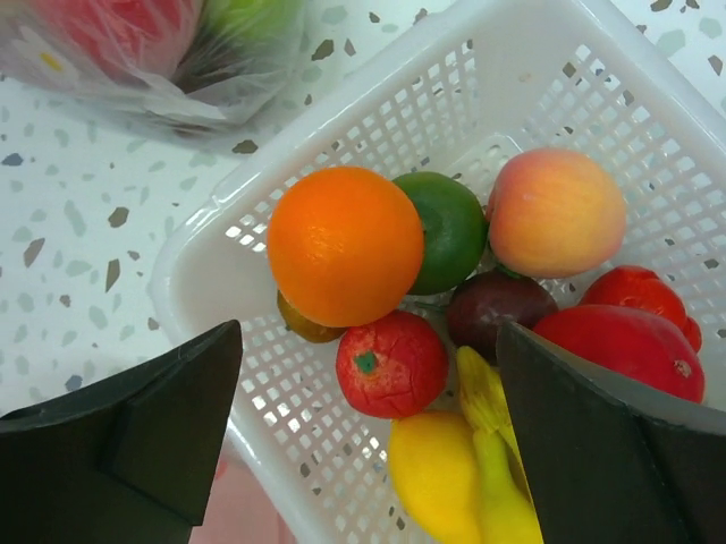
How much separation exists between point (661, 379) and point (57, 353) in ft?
1.321

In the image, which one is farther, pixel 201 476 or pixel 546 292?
pixel 546 292

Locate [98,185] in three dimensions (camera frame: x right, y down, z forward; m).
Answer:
(-0.217, -0.074, 0.349)

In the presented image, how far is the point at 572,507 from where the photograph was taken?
0.305 ft

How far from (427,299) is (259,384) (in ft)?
0.407

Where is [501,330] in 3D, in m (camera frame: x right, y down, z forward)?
(0.042, 0.017, 0.144)

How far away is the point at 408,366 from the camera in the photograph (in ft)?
0.784

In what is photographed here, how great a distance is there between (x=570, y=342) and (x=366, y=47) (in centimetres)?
25.4

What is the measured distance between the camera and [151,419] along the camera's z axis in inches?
3.49

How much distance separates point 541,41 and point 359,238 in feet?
0.469

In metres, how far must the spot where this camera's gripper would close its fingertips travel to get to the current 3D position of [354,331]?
0.105

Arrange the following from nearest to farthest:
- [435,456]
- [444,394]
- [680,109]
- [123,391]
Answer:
[123,391], [680,109], [435,456], [444,394]

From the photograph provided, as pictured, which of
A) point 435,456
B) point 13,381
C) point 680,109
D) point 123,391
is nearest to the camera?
point 123,391

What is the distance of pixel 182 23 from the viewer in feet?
0.737

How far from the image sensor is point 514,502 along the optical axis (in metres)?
0.211

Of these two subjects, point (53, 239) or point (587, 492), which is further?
point (53, 239)

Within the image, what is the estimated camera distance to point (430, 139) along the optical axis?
0.893ft

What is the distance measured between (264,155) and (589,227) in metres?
0.164

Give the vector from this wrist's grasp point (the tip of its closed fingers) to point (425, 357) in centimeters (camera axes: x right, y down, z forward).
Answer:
(3.1, 2.5, 9.4)

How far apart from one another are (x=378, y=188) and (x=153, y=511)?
148 mm

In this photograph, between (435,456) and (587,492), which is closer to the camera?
(587,492)

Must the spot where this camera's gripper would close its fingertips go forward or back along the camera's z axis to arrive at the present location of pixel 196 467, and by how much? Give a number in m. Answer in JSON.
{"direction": "back", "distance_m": 0.038}

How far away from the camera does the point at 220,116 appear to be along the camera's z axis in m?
0.243

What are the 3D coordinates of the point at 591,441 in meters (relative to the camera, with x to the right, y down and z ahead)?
(0.042, 0.031, 0.085)

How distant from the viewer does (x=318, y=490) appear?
0.737 feet

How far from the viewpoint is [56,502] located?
0.063m

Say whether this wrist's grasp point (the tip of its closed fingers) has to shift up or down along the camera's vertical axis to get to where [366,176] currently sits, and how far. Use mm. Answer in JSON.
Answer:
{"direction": "up", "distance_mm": 65}
